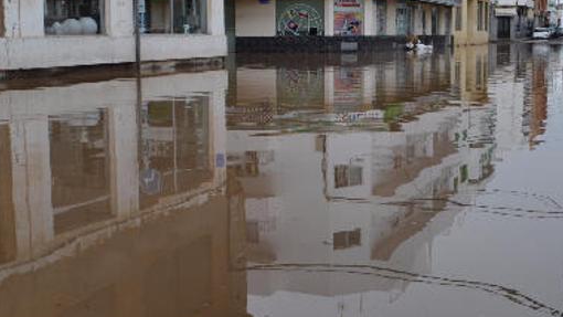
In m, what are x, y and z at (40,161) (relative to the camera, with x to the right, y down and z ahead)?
(-2.13, 0.03, 7.49)

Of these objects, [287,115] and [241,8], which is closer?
[287,115]

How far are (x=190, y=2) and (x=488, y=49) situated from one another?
3280 centimetres

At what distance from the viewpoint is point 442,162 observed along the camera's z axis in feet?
25.8

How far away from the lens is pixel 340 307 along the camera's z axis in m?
3.96

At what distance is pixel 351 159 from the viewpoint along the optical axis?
798cm

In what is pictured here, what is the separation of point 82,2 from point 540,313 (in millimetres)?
17505

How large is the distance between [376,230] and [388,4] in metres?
40.5

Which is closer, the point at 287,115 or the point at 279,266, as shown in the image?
the point at 279,266

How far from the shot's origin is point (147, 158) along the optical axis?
25.6 feet

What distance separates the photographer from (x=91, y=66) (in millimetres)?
19478

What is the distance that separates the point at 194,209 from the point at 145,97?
8.31m

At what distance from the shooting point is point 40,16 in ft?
58.1

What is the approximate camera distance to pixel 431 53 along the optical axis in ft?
141

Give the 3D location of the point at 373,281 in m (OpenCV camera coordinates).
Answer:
(0.47, 0.62, 4.34)

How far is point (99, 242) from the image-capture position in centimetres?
494

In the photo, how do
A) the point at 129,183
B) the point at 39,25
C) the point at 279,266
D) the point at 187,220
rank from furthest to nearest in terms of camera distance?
the point at 39,25, the point at 129,183, the point at 187,220, the point at 279,266

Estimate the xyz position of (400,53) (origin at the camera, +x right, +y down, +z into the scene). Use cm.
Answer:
(575, -509, 4117)

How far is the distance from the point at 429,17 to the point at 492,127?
44172 mm

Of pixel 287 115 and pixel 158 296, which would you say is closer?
pixel 158 296

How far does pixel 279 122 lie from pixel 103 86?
240 inches

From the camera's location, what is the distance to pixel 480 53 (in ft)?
141

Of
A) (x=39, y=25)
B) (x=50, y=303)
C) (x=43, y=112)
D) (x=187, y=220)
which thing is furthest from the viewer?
(x=39, y=25)
